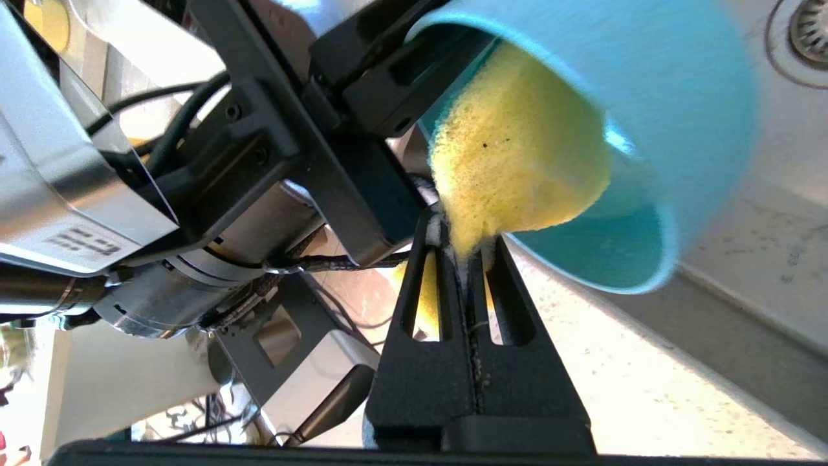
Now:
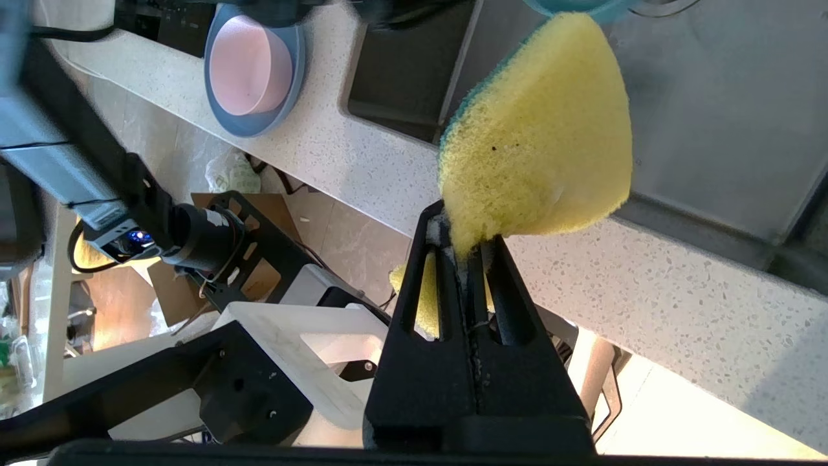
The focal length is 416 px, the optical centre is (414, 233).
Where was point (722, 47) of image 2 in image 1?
out of view
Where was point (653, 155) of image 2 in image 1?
[779, 268]
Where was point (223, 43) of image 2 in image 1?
hidden
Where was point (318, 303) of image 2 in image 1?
[341, 380]
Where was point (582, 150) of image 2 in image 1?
moved
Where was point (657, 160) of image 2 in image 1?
[784, 275]
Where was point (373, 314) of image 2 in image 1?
hidden
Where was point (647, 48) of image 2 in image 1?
[799, 131]
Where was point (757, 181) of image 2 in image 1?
out of view
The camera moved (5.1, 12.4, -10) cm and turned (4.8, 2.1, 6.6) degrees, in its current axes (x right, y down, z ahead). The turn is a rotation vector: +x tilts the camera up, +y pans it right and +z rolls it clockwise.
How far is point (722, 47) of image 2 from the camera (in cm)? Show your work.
Same point in image 1: out of view, so can't triangulate
Estimated depth: about 46.6 cm
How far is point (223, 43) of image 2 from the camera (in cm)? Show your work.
Same point in image 1: hidden, so can't triangulate
Estimated depth: about 53.8 cm
